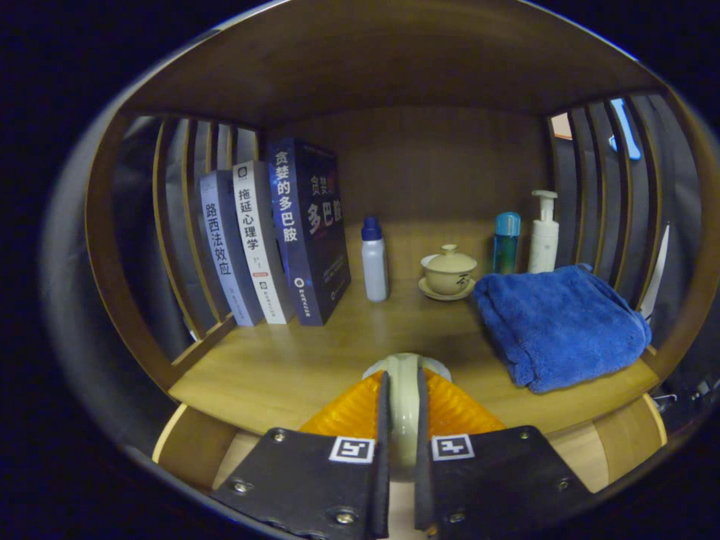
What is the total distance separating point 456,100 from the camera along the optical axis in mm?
289

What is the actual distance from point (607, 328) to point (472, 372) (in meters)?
0.141

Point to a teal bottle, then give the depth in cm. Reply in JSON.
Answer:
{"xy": [505, 242], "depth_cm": 29.3}

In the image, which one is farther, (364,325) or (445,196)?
(445,196)

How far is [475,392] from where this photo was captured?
0.540 ft

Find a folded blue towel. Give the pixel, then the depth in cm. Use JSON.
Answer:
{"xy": [561, 324], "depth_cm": 15.3}

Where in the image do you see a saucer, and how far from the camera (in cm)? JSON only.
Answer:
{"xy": [446, 298], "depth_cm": 32.0}

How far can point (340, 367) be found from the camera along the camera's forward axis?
0.229 meters

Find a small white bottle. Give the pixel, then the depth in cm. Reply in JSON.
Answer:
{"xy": [373, 262], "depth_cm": 33.0}

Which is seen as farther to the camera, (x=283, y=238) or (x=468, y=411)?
(x=283, y=238)

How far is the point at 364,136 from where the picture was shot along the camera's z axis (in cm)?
36.2

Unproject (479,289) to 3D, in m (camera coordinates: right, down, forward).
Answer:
(0.140, 0.025, 0.265)

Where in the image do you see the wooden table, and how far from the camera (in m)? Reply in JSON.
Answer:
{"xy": [279, 367], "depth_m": 0.236}

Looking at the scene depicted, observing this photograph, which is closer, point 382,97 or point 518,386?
point 518,386

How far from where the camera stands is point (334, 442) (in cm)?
6.1

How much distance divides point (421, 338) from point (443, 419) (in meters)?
0.181

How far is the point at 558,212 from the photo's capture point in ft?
0.992

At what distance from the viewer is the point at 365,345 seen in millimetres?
260

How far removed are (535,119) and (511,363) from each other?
47.1cm

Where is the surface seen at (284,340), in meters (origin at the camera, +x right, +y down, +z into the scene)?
(-0.097, 0.097, 0.286)

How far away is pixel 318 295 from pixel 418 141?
31.9 centimetres

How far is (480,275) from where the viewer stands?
0.402m

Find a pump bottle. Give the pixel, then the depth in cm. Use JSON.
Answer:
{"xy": [543, 232], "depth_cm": 28.4}
